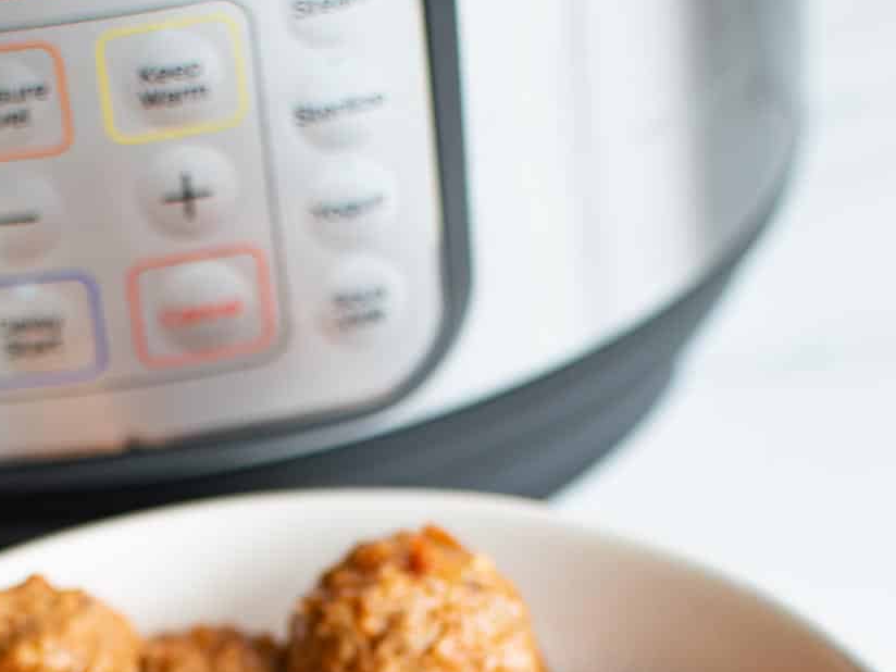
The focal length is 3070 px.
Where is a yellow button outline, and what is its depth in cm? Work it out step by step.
Position in the image: (181, 126)
Opposite edges: (100, 101), (244, 53)
Span in the image = √((244 − 100)² + (101 − 53)²) = 152 px
Physical span ≈ 2.6 cm
Depth = focal length × physical span / span in the image = 3070 × 2.6 / 152 = 52.5 cm
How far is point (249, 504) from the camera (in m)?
0.568
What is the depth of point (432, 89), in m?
0.542
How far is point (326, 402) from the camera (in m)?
0.574
